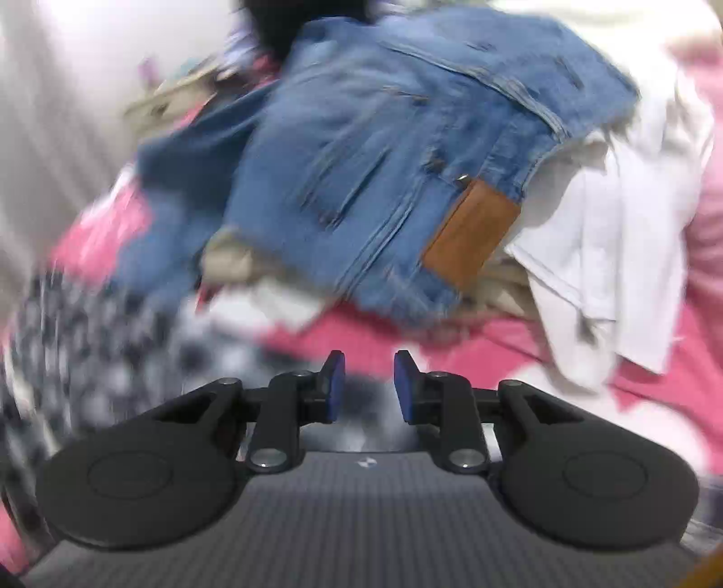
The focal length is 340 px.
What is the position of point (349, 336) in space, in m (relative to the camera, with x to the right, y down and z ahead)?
(-0.013, 0.030, 0.244)

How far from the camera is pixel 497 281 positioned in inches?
8.69

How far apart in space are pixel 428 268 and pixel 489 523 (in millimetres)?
183

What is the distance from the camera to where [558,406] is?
7.2cm

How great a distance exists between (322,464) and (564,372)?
188 millimetres

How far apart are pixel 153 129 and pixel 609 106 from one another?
1.589 meters

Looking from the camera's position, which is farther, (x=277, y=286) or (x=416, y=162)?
(x=277, y=286)

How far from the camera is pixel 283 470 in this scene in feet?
0.183

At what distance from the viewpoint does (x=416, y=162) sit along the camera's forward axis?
215 millimetres

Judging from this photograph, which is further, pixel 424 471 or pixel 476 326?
pixel 476 326

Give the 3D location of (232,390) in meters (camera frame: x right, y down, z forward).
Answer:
(-0.036, 0.025, 0.083)

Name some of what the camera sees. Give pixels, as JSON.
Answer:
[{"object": "white garment", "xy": [624, 235]}]

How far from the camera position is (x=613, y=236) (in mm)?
191

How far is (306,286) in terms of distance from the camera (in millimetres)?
282

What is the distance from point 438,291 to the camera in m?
0.218

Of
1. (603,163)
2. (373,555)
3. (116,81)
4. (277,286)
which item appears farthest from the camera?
(116,81)

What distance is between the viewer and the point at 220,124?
12.91 inches

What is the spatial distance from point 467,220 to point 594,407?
0.482 ft
